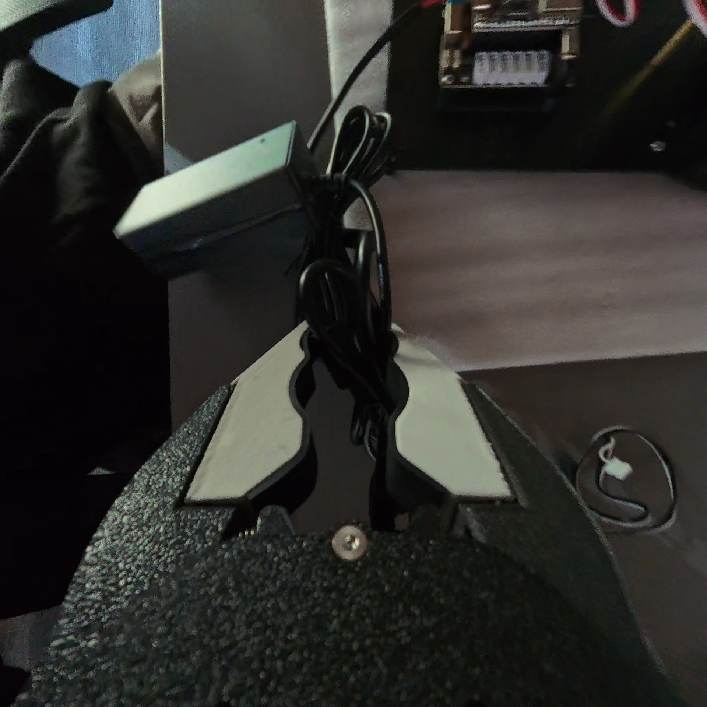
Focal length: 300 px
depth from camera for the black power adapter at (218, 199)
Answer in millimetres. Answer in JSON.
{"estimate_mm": 132}
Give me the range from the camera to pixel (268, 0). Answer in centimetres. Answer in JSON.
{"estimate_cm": 20.7}
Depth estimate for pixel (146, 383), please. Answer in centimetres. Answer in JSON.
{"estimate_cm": 26.7}
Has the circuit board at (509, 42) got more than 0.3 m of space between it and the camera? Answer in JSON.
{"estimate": false}
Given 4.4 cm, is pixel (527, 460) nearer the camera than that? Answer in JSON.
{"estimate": false}
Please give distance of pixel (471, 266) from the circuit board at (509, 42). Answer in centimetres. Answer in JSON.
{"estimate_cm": 11.2}
